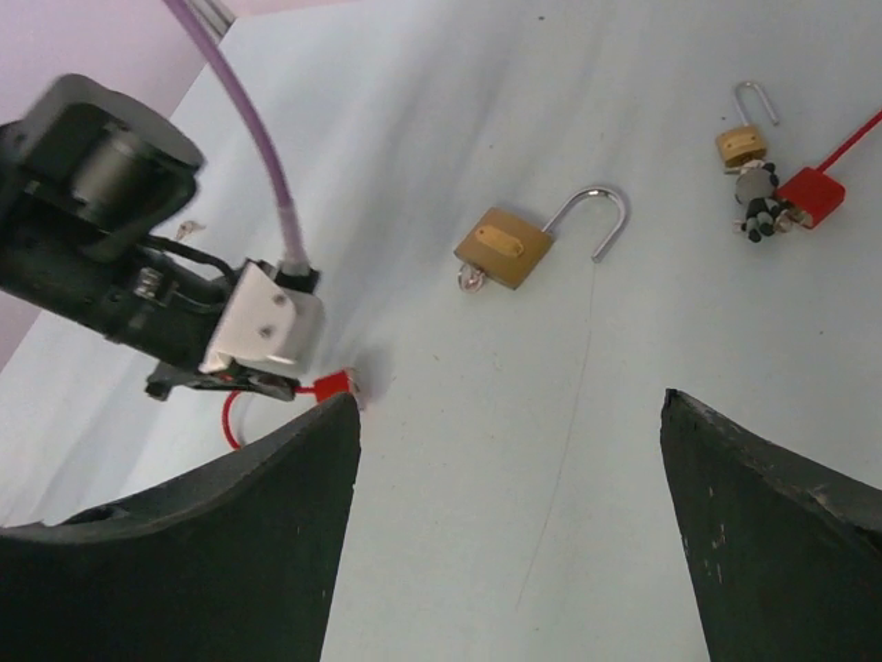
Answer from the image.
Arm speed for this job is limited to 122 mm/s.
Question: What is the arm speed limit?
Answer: The arm speed limit is 122 mm/s.

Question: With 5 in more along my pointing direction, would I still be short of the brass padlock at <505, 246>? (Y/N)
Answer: Y

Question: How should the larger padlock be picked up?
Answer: Grip it gently by its solid brass body rather than by the swinging shackle.

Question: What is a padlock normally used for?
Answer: It is used to secure things such as gates, lockers or boxes.

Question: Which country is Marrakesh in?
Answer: Morocco

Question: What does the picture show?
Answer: A robot gripper's dark fingers are over a pale surface with open brass padlocks, red items and a black device with a purple tube.

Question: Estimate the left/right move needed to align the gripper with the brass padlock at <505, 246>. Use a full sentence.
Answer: The sideways correction needed to align the end effector with the brass padlock at <505, 246> is 0.2 in left.

